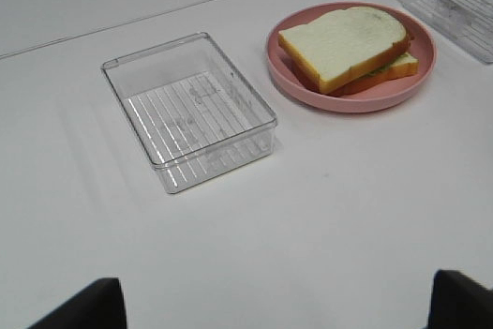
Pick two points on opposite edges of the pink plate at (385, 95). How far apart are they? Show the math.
Real size ≈ 20.4 cm
Edges: (267, 57), (435, 57)
Apparent size = 435 − 267 = 168 px
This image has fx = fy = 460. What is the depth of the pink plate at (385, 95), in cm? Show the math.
Distance = focal length × real size ÷ apparent size = 460 × 20.4 ÷ 168 = 55.9 cm
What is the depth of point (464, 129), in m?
0.52
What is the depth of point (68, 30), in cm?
66.9
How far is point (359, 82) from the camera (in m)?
0.54
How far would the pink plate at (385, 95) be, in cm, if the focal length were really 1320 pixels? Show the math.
Distance = focal length × real size ÷ apparent size = 1320 × 20.4 ÷ 168 = 160.3 cm
